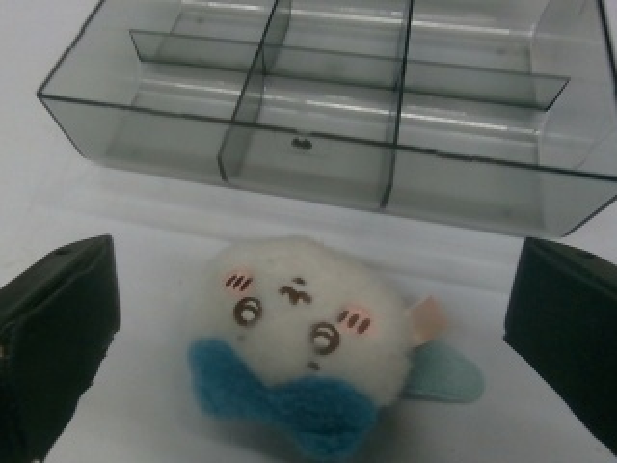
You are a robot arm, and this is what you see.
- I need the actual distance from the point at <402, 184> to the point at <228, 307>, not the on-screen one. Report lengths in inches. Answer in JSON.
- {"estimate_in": 2.7}
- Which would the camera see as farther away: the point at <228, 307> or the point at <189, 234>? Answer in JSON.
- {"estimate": "point at <189, 234>"}
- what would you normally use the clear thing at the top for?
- sorting and storing small items
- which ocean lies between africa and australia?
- the indian ocean lies between africa and australia.
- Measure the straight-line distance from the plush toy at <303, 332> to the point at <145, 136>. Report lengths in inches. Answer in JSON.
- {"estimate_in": 3.4}
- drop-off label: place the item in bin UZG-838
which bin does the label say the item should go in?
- it should go in bin UZG-838.
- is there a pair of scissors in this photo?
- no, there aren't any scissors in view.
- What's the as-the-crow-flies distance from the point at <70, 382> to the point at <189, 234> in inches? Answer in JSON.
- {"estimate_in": 3.8}
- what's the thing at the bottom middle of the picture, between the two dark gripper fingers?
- a small plush toy
